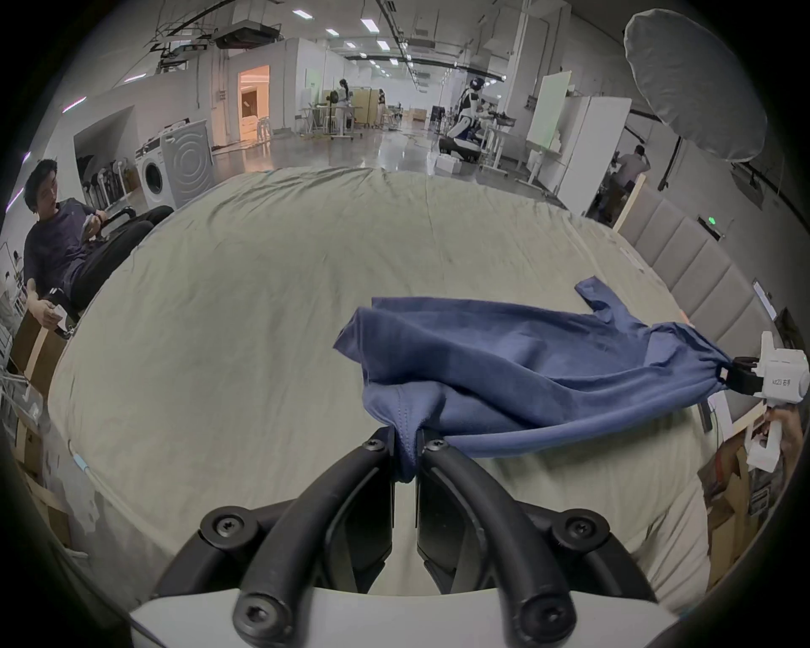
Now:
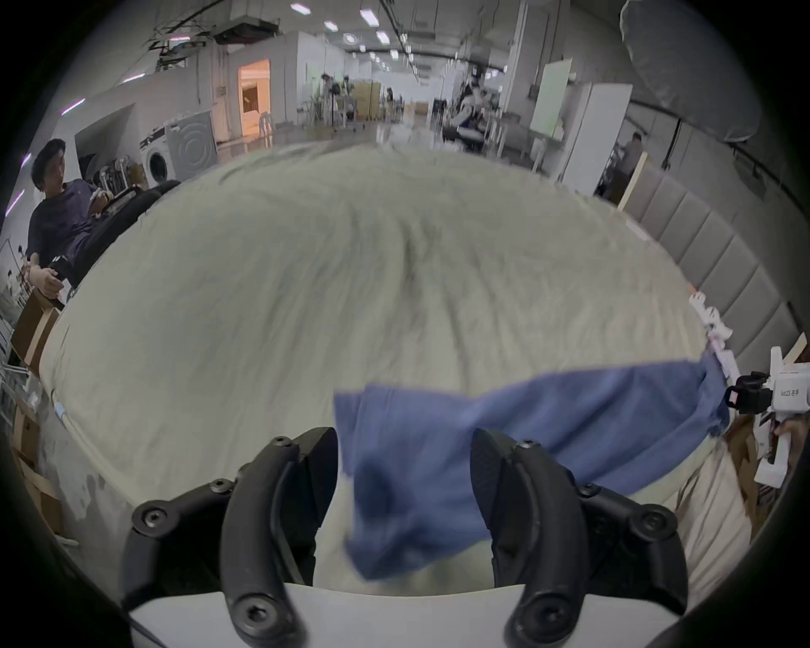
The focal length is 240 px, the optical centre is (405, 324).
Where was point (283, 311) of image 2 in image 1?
[272, 403]
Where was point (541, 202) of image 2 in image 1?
[530, 243]
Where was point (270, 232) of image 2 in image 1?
[255, 303]
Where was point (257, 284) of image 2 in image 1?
[247, 371]
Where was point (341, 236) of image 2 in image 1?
[321, 313]
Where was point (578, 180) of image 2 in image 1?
[574, 193]
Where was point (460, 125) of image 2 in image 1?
[457, 137]
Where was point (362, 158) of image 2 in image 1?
[350, 194]
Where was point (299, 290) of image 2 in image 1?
[284, 381]
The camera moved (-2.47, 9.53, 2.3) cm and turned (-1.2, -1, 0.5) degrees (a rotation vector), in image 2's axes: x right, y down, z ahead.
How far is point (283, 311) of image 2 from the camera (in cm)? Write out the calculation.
Match in image 1: (272, 403)
Lens distortion: too large to triangulate
Depth by eye ≈ 20.9 cm
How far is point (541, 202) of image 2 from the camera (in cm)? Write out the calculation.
Match in image 1: (530, 243)
Lens distortion: too large to triangulate
Depth by eye ≈ 52.2 cm
